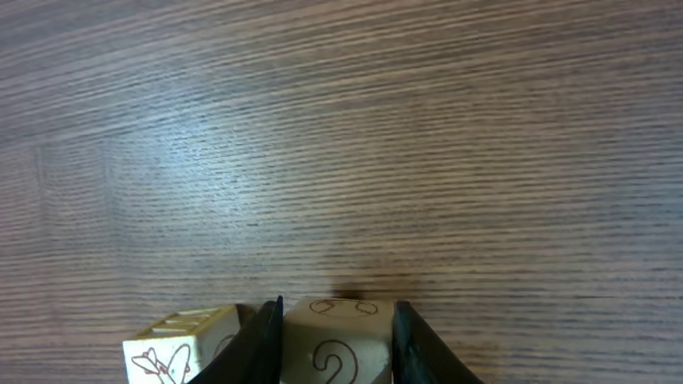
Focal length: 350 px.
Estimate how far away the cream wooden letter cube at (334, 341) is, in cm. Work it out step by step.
True size ~ 2.7 cm
Endpoints: (284, 341), (391, 341)
Size in the image = 391 - 284 = 107 px
Depth = focal length * true size / size in the image = 350 * 2.7 / 107 = 8.8 cm
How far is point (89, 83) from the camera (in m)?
0.150
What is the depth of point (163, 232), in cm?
14.6
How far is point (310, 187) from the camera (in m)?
0.133
